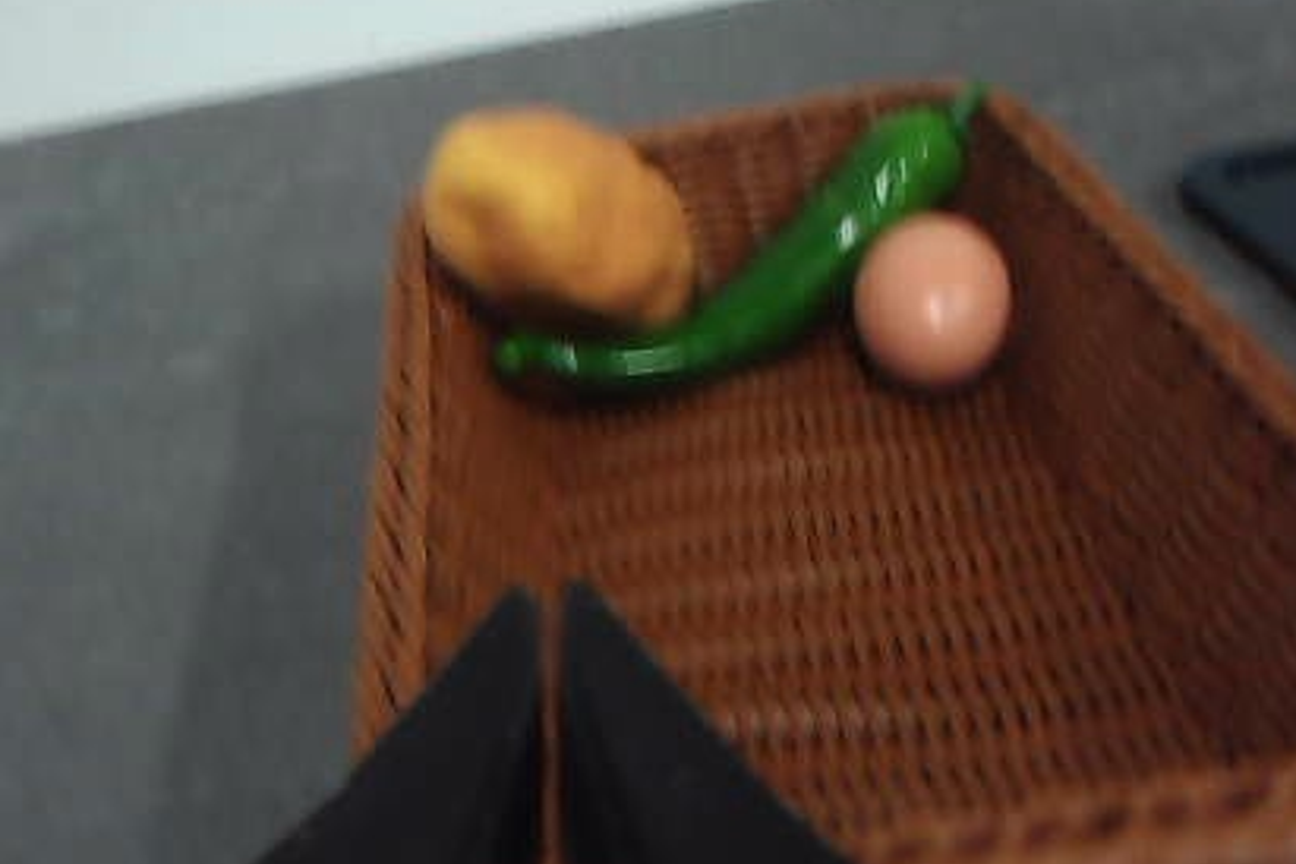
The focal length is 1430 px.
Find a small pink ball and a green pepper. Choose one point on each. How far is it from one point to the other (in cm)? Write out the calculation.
Small pink ball: pixel (934, 301), depth ≈ 38.3 cm
Green pepper: pixel (764, 269), depth ≈ 42.1 cm
Offset in the image plane ≈ 4.1 cm
Depth offset = 42.1 − 38.3 = 3.8 cm
Straight-line distance = √(offset in the image plane² + depth offset²) = √(4.1² + 3.8²) = 5.6 cm
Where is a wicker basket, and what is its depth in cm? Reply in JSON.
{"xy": [1095, 603], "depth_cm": 32.6}
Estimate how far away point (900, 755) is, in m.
0.298
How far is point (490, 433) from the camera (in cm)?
37.2
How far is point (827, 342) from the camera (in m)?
0.431
